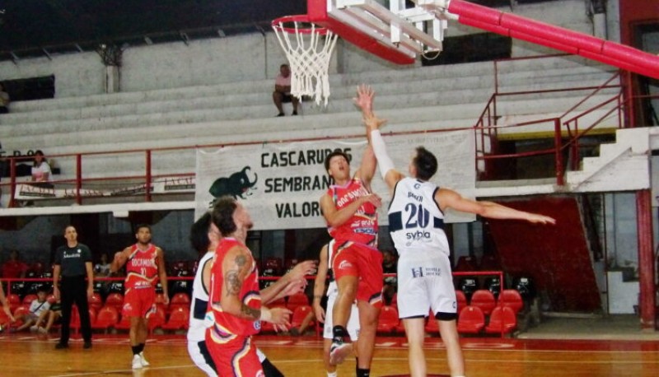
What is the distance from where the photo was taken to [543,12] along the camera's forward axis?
67.2 ft

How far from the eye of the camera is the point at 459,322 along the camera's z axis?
47.0ft

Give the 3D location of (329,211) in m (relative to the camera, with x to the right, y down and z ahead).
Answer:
(0.00, 0.22, 8.10)

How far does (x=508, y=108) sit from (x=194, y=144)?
7215 mm

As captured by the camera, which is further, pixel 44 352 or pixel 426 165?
pixel 44 352

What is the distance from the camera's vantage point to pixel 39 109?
24172 millimetres

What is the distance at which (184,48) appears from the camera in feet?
79.1

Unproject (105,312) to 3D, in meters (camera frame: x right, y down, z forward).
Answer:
(-4.28, 2.37, 16.70)

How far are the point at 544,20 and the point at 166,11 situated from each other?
972cm

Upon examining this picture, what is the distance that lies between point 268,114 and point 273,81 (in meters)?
1.29

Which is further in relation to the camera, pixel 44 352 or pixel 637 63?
pixel 44 352

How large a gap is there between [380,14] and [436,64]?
480 inches

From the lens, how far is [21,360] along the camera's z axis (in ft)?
41.0

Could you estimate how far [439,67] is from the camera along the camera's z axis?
67.7 feet

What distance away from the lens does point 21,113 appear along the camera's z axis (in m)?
24.0

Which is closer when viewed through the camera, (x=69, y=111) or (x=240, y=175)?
(x=240, y=175)

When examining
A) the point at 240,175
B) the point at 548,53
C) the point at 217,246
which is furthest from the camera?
the point at 548,53

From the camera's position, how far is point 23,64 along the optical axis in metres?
25.8

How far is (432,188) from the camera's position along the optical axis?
7.17m

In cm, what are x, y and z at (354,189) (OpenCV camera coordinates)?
(24, 1, 830)

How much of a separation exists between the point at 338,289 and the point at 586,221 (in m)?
10.6

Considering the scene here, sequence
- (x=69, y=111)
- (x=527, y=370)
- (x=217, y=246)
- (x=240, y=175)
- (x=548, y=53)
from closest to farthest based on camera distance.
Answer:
(x=217, y=246)
(x=527, y=370)
(x=240, y=175)
(x=548, y=53)
(x=69, y=111)

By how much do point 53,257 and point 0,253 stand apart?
5.53 ft
